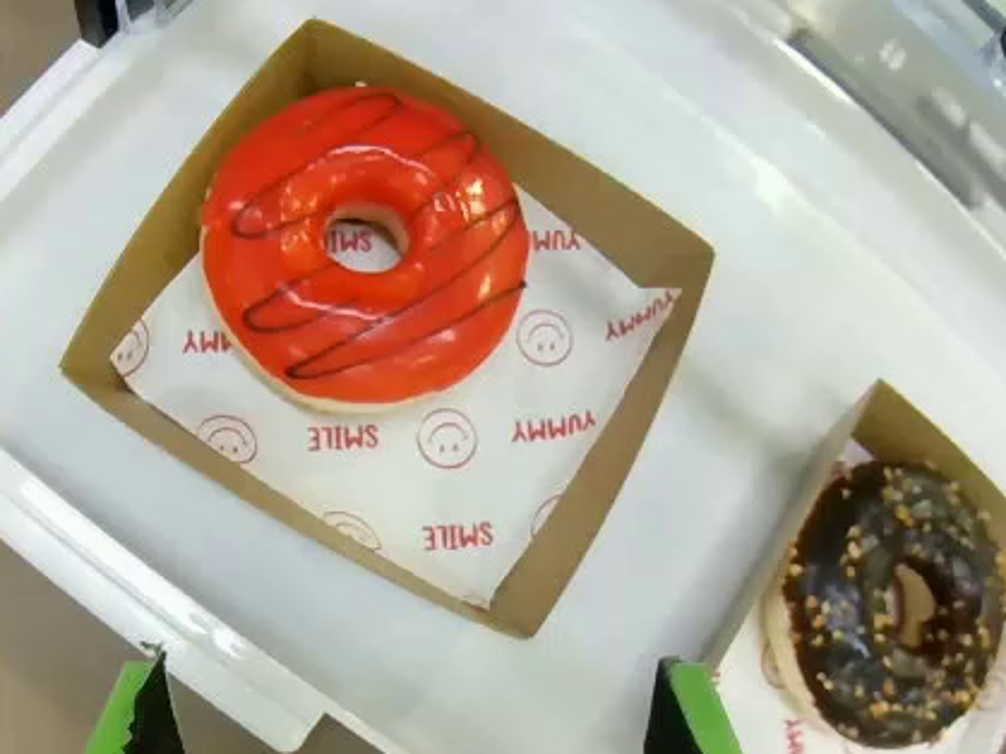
Operator: Suppose the red donut @ 349,339 and the chocolate donut @ 887,675 swapped spots. In the image, which side of the red donut @ 349,339 would the chocolate donut @ 887,675 then be on: right or left?
Robot: left
Operator: In the camera image, is it false that the red donut @ 349,339 isn't on the chocolate donut @ 887,675's right?
Robot: no
Operator: If the image is covered over from the top downward, is the chocolate donut @ 887,675 hidden before the red donut @ 349,339?
Robot: no
